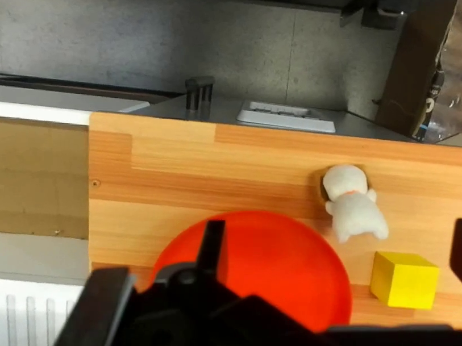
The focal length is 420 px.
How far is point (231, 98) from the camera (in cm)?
95.4
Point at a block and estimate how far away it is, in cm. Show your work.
Pixel: (403, 283)
Opposite edges: (372, 276), (436, 284)
Size in pixels = √((436 − 372)² + (284 − 276)²) = 64 px
Actual size ≈ 5.6 cm
Depth = focal length × actual size / size in pixels = 420 × 5.6 / 64 = 36.8 cm
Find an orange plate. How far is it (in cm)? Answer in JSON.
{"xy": [284, 268], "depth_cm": 38.8}
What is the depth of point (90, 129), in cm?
35.3
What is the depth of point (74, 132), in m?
0.44
